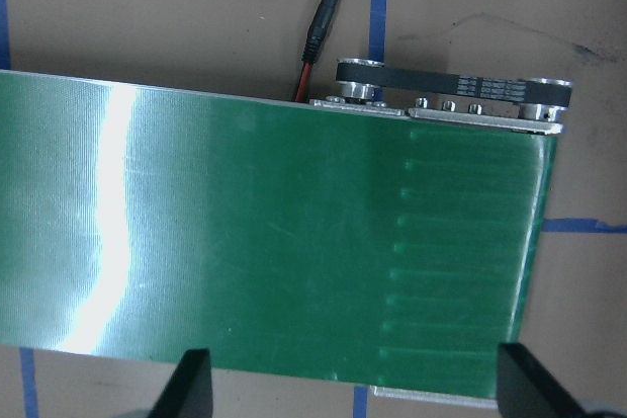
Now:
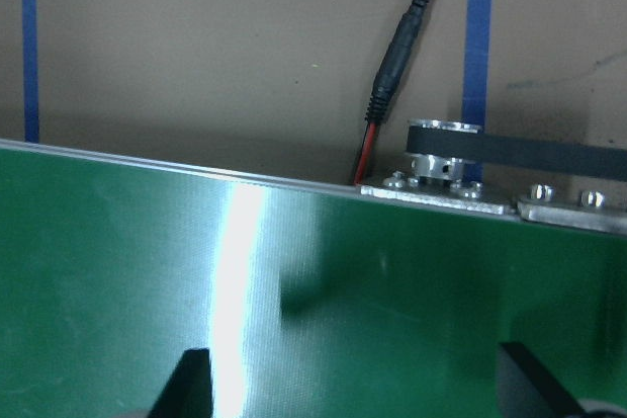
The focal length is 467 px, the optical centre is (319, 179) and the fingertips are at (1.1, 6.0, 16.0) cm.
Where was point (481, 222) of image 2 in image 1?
[387, 120]
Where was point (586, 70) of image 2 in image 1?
[446, 28]
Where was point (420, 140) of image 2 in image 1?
[345, 72]
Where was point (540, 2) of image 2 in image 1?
out of view
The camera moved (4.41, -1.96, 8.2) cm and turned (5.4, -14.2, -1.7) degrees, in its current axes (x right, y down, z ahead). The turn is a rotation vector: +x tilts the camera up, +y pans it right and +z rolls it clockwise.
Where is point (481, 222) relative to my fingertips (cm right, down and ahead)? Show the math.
In image 1: (387, 120)
Lens distortion: small
With the camera's turn undone = (387, 120) rotated by (-5.4, 14.2, 1.7) degrees = (513, 166)
Shift in y = 166 − 222 = -56 px
Pixels from centre = 166 − 179 = -13 px
Depth = (focal length × move down − pixels from centre × move ahead) ÷ shift = (467 × (-1.96) − (-13) × 8.2) ÷ (-56) = (-915.32 − (-106.6)) ÷ (-56) = -808.72 ÷ (-56) = 14.4 cm
Right of the camera = (x − centre x) × depth ÷ focal length = (481 − 319) × 14.4 ÷ 467 = 5.0 cm
Down from the camera = (y − centre y) × depth ÷ focal length = (222 − 179) × 14.4 ÷ 467 = 1.3 cm
Offset = (right, down, depth) − fingertips = (5.0, 1.3, 14.4) − (1.1, 6.0, 16.0) = (3.9, -4.7, -1.6) cm
Between the fingers? no
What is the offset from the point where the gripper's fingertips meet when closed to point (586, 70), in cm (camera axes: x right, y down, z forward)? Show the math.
In image 1: (446, 28)
Lens distortion: small
With the camera's turn undone = (446, 28) rotated by (-5.4, 14.2, 1.7) degrees = (581, 68)
Shift in x = 581 − 586 = -5 px, too small to triangulate
Depth ≈ 19.4 cm
Right of the camera = (x − centre x) × depth ÷ focal length = (586 − 319) × 19.4 ÷ 467 = 11.1 cm
Down from the camera = (y − centre y) × depth ÷ focal length = (70 − 179) × 19.4 ÷ 467 = -4.5 cm
Offset = (right, down, depth) − fingertips = (11.1, -4.5, 19.4) − (1.1, 6.0, 16.0) = (10.0, -10.5, 3.4) cm
Between the fingers? no
